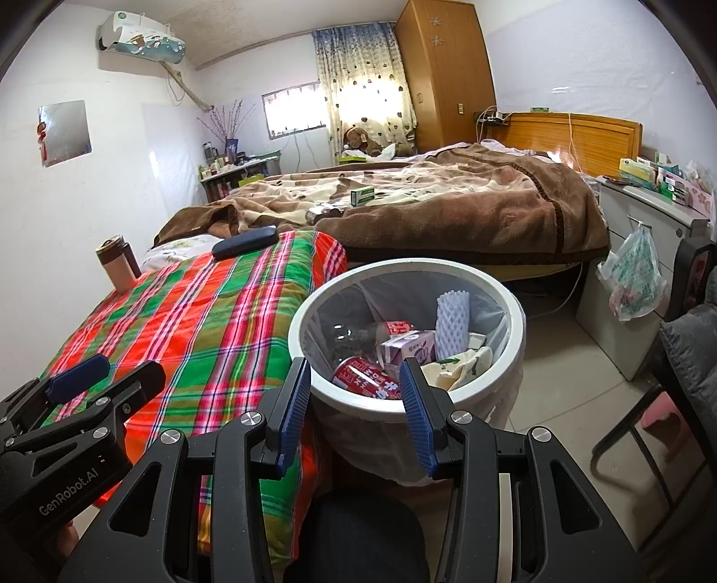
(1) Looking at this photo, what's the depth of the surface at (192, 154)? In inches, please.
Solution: The depth is 79.9 in.
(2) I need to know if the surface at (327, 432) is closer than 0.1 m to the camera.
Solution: nope
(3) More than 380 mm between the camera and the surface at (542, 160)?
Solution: yep
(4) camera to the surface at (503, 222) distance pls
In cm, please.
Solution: Roughly 68.1 cm from the viewpoint.
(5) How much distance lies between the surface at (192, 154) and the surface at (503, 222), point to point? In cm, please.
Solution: I get 261.6 cm.
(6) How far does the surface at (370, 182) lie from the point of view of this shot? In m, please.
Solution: Maybe 1.302 m.
